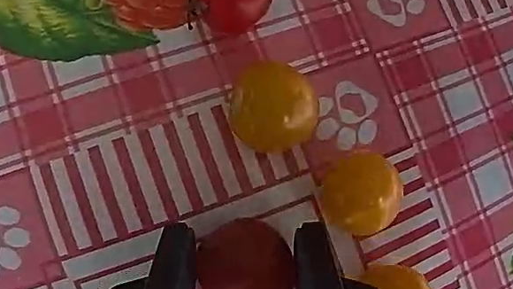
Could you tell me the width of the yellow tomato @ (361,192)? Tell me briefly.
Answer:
I'd estimate 0.9 in.
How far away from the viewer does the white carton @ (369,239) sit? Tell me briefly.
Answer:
I can't spot any white carton.
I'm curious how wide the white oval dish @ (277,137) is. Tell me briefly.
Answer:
I don't see a white oval dish.
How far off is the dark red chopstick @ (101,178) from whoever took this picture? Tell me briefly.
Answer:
I can't spot any dark red chopstick.
